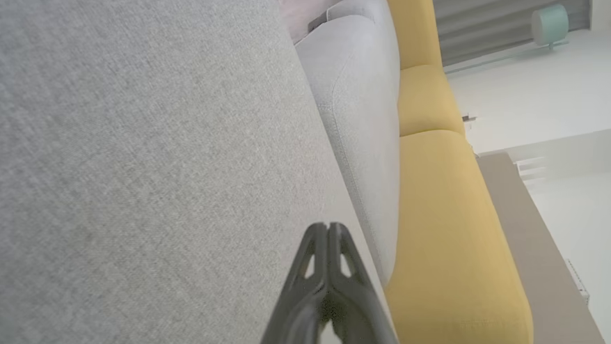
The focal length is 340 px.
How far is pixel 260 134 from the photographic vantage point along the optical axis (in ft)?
0.831

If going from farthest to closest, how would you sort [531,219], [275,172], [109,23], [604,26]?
[604,26] > [531,219] > [275,172] > [109,23]

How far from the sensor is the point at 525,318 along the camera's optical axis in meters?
0.770

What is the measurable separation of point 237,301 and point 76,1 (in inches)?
6.27

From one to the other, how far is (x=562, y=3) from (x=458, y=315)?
351.0cm

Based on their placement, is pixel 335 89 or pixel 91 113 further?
pixel 335 89

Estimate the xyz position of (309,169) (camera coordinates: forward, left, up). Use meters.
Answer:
(0.325, -0.004, 0.002)

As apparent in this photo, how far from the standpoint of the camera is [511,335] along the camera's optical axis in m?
0.753

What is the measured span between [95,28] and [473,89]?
303.7 centimetres

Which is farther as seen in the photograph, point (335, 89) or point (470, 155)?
point (470, 155)

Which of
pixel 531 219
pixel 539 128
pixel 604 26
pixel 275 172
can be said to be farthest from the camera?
pixel 604 26

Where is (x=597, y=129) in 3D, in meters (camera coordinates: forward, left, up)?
(1.717, -1.559, 0.236)

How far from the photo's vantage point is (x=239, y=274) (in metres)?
0.197

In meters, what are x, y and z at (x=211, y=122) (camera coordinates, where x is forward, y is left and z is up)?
(0.203, 0.054, 0.028)

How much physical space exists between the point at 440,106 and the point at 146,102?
1.925m

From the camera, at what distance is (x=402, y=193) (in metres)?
1.282

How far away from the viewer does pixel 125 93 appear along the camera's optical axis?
0.155 m

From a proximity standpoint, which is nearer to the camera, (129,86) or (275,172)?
(129,86)

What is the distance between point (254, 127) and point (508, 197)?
1.615m

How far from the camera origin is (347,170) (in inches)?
27.15

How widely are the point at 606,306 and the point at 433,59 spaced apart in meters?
2.069

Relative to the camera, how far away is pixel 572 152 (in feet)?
5.809

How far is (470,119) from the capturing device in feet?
7.591
